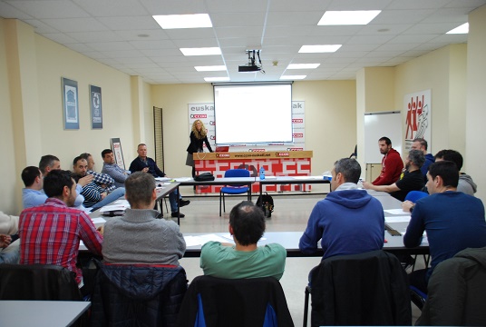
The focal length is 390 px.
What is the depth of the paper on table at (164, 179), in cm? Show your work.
Edge pixels: (154, 179), (171, 179)
Actual size ≈ 27.7 cm
Apparent size = 171 - 154 = 17 px
Depth = focal length × actual size / apparent size = 390 × 27.7 / 17 = 635.5 cm
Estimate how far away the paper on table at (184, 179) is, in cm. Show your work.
Edge pixels: (173, 180), (193, 178)
Actual size ≈ 33.8 cm
Apparent size = √((193 - 173)² + (180 - 178)²) = 20 px
Depth = focal length × actual size / apparent size = 390 × 33.8 / 20 = 659.1 cm
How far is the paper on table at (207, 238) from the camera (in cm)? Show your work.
Edge pixels: (185, 241), (232, 238)
Actual size ≈ 35.0 cm
Apparent size = √((232 - 185)² + (241 - 238)²) = 47 px
Depth = focal length × actual size / apparent size = 390 × 35.0 / 47 = 290.4 cm
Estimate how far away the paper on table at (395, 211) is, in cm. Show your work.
Edge pixels: (385, 212), (409, 212)
Actual size ≈ 21.8 cm
Apparent size = 409 - 385 = 24 px
Depth = focal length × actual size / apparent size = 390 × 21.8 / 24 = 354.2 cm
